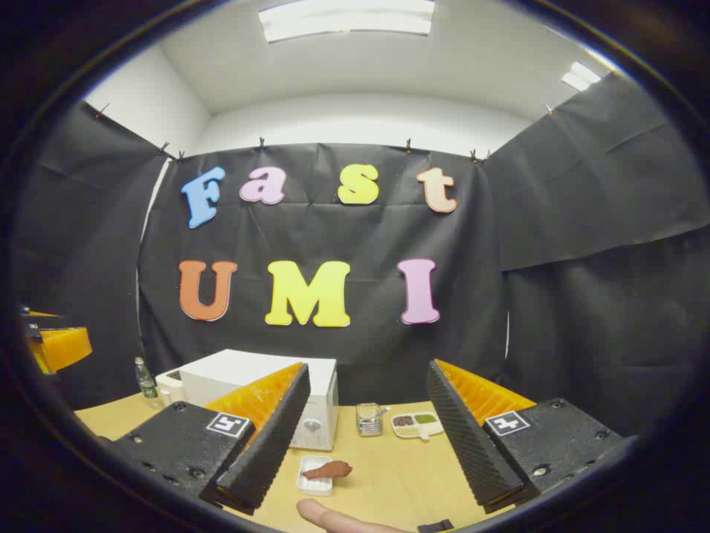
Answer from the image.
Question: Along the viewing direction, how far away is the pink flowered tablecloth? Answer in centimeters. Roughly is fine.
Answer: I'd need a view that shows the pink flowered tablecloth, and this one doesn't.

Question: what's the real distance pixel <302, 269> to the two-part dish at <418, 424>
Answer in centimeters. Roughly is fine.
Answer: Looks like 83 centimetres.

